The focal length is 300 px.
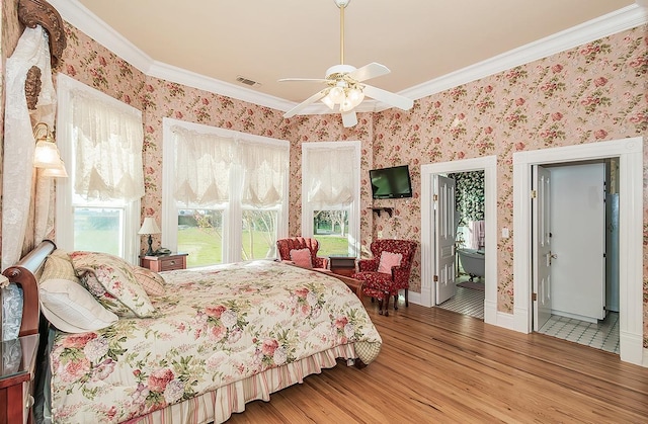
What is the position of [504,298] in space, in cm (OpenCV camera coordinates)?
(224, 106, 376)

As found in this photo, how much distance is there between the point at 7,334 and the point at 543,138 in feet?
15.1

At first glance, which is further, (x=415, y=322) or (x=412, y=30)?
(x=415, y=322)

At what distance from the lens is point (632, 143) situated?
2.86m

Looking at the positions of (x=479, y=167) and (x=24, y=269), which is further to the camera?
(x=479, y=167)

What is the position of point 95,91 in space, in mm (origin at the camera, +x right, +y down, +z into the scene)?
(-2339, -1234, 3113)

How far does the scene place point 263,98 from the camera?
4.99 meters

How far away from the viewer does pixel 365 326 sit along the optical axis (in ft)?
8.70

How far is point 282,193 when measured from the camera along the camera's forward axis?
5273mm

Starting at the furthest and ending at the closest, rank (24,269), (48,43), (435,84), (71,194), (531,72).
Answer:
1. (435,84)
2. (531,72)
3. (71,194)
4. (48,43)
5. (24,269)

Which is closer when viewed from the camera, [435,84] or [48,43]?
[48,43]

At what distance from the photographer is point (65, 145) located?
112 inches

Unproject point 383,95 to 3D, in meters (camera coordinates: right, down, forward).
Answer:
(0.46, -0.90, 2.34)

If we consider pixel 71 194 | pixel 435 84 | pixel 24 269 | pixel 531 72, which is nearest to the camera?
pixel 24 269

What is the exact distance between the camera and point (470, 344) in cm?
325

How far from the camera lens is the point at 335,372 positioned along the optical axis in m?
2.65

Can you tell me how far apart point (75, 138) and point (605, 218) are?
20.9 ft

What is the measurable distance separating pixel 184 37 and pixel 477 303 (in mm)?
5349

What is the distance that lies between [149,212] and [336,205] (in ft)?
9.29

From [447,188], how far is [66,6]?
16.4 ft

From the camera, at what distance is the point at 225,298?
2.15 m

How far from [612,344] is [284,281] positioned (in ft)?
11.6

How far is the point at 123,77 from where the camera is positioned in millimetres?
3518
